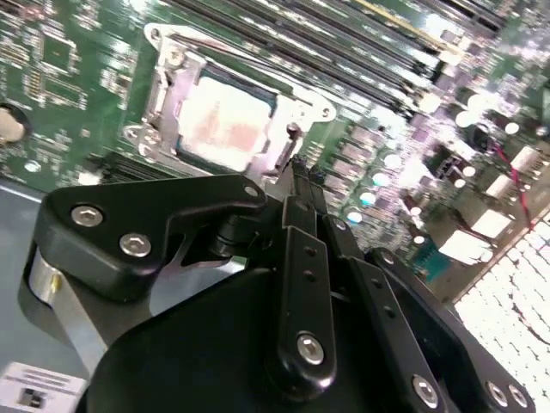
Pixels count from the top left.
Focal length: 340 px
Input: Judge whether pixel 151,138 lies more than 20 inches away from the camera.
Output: no
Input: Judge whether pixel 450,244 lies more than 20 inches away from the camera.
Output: no
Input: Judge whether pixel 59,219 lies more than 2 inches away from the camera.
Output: yes
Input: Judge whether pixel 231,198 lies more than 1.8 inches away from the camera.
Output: yes
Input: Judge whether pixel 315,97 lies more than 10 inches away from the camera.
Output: no
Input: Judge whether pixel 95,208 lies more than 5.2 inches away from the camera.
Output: no
